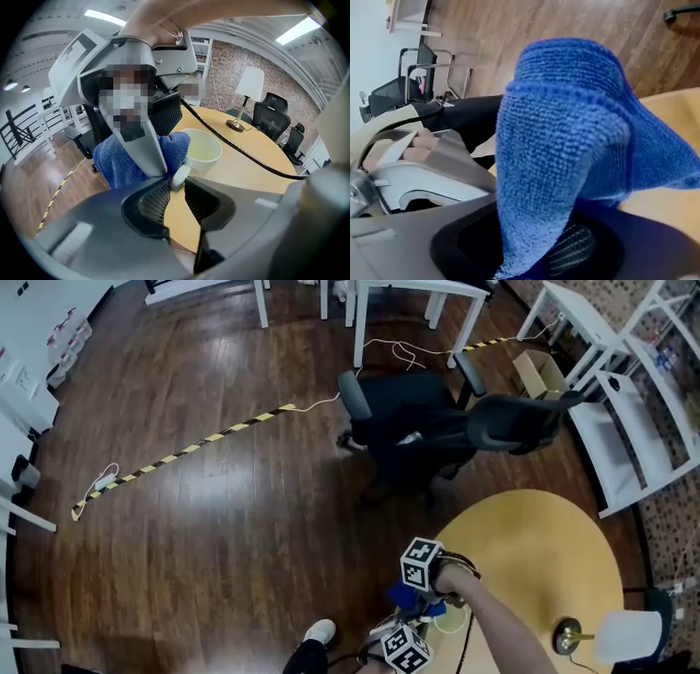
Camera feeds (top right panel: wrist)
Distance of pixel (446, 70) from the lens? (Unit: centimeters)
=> 167.0 cm
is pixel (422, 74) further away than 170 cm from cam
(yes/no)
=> no
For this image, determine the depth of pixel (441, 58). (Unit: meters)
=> 1.644 m
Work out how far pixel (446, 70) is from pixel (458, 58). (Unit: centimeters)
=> 33.1 cm
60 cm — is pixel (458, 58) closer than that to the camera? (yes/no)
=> no
